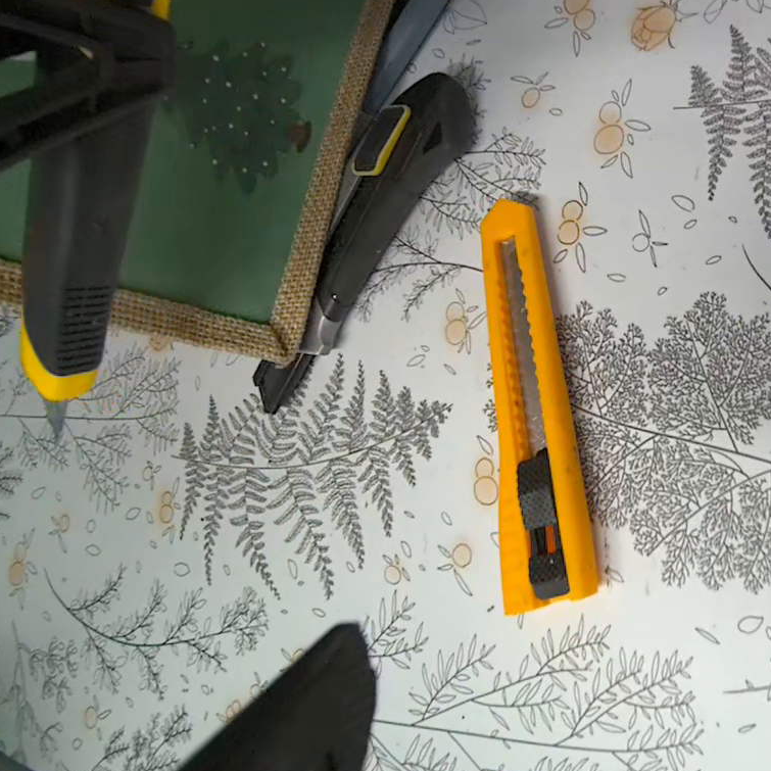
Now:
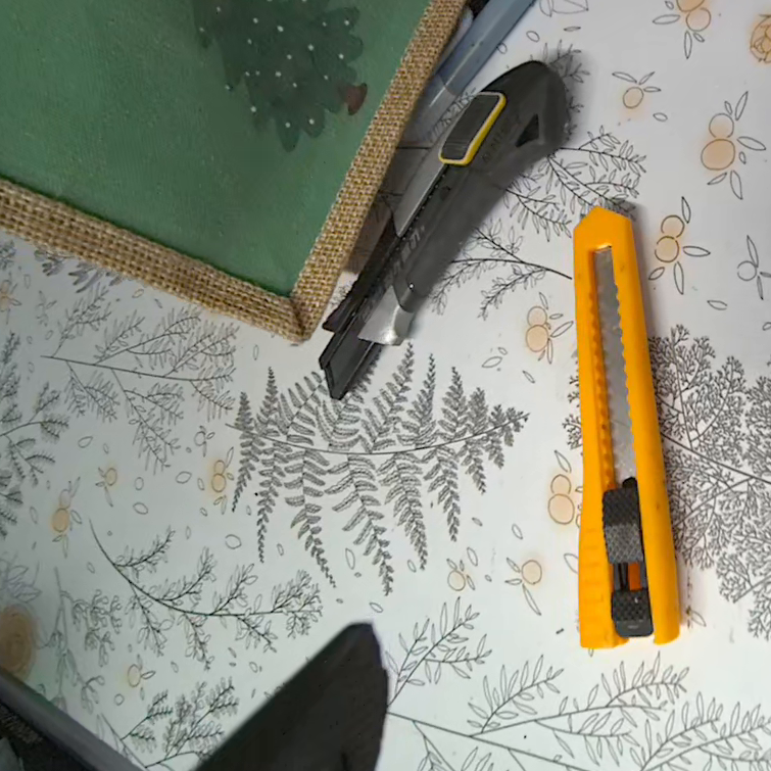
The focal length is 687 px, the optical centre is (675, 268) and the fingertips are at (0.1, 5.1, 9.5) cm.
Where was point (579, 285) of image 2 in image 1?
[488, 275]
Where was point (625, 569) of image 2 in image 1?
[541, 533]
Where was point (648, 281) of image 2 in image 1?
[553, 263]
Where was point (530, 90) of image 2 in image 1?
[432, 99]
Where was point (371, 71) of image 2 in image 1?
[311, 110]
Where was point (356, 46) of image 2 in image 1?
[296, 89]
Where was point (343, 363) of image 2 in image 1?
[275, 380]
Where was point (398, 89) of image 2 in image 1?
[337, 120]
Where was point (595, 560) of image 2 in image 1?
[513, 529]
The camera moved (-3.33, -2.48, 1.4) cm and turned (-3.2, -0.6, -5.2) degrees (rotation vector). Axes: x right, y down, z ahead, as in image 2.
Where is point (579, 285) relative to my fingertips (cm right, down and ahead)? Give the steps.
Same point in image 1: (488, 275)
Lens distortion: small
Without the rotation = (488, 275) rotated by (3.2, 0.6, 5.2) degrees = (497, 220)
Disparity in x = 497 − 579 = -82 px
Pixels from centre = 497 − 675 = -178 px
Depth = (focal length × move right − pixels from centre × move ahead) / disparity = (687 × (-3.33) − (-178) × 1.4) / (-82) = (-2287.71 − (-249.2)) / (-82) = -2038.51 / (-82) = 24.9 cm
Right of the camera = (x − centre x) × depth / focal length = (579 − 675) × 24.9 / 687 = -3.5 cm
Down from the camera = (y − centre y) × depth / focal length = (285 − 268) × 24.9 / 687 = 0.6 cm
From the fingertips = (right, down, depth) − fingertips = (-3.5, 0.6, 24.9) − (0.1, 5.1, 9.5) = (-3.6, -4.5, 15.4) cm
Between the fingers? no
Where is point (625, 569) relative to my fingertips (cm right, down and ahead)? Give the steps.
Same point in image 1: (541, 533)
Lens distortion: small
Without the rotation = (541, 533) rotated by (3.2, 0.6, 5.2) degrees = (530, 477)
Disparity in x = 530 − 625 = -95 px
Pixels from centre = 530 − 675 = -145 px
Depth = (focal length × move right − pixels from centre × move ahead) / disparity = (687 × (-3.33) − (-145) × 1.4) / (-95) = (-2287.71 − (-203)) / (-95) = -2084.71 / (-95) = 21.9 cm
Right of the camera ≈ -1.6 cm
Down from the camera ≈ 9.0 cm
From the fingertips = (right, down, depth) − fingertips = (-1.6, 9.0, 21.9) − (0.1, 5.1, 9.5) = (-1.7, 3.9, 12.4) cm
Between the fingers? no
